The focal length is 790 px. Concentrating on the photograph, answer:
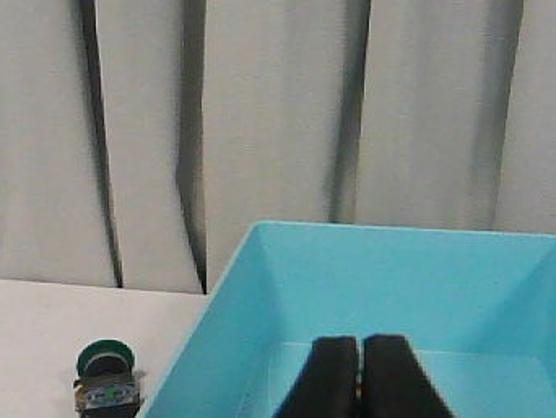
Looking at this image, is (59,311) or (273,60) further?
(59,311)

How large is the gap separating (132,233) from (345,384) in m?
0.614

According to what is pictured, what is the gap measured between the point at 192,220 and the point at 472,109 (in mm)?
260

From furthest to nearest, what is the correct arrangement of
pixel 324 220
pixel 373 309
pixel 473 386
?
pixel 324 220 → pixel 373 309 → pixel 473 386

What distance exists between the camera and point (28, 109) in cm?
66.4

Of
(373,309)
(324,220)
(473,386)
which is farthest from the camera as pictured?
(324,220)

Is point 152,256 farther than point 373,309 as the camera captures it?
Yes

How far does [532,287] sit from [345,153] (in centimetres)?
18.3

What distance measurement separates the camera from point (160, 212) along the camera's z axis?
2.234ft

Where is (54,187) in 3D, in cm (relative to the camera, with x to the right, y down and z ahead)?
(-18.5, -1.8, 69.4)

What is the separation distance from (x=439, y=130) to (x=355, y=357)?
529mm

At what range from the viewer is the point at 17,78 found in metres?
0.653

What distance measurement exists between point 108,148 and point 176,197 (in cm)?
6.7

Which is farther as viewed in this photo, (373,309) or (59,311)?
(59,311)

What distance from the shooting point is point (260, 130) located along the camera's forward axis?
630 millimetres

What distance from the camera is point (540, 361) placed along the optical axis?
58.4cm

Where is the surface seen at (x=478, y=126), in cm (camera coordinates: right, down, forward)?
(15.7, -6.5, 61.2)

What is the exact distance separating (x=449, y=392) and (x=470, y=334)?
2.44 inches

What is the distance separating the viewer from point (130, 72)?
0.627m

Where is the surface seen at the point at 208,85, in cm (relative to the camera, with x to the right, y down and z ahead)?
(-5.3, -9.6, 63.0)

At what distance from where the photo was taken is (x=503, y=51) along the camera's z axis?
590mm

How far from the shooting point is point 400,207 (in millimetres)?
635

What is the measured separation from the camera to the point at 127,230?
0.696 meters
